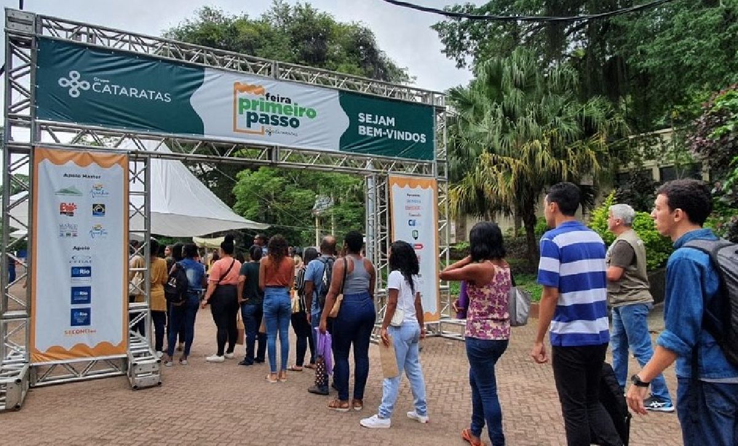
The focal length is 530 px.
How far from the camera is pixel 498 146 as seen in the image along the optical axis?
1360 centimetres

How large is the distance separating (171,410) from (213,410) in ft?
1.42

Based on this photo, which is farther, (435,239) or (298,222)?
(298,222)

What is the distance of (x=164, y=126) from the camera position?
7.19 m

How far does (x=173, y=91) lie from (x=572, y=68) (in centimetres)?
1344

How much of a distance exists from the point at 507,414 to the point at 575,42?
14.9m

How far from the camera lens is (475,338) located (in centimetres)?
398

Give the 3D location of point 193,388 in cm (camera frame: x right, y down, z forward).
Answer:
(-209, 197, 630)

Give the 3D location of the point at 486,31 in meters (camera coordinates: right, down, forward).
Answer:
(3.88, -6.36, 17.55)

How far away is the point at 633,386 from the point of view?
253cm

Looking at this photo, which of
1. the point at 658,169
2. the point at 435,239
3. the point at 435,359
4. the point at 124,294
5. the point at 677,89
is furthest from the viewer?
the point at 658,169

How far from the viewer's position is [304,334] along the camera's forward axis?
7.24m

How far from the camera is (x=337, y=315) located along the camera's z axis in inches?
199

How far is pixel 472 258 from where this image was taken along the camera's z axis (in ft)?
13.4

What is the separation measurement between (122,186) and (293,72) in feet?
10.8

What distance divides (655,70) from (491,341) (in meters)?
11.8

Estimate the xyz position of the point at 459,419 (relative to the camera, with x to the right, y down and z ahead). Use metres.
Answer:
(0.87, 1.89, 5.11)

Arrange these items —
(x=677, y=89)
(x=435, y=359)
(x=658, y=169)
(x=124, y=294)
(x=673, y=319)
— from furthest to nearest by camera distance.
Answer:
(x=658, y=169) → (x=677, y=89) → (x=435, y=359) → (x=124, y=294) → (x=673, y=319)

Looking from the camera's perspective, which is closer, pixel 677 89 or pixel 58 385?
pixel 58 385

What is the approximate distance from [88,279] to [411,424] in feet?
14.0

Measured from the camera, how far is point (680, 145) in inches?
558

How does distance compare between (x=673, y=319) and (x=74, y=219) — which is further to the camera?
(x=74, y=219)

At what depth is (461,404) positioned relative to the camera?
562 centimetres
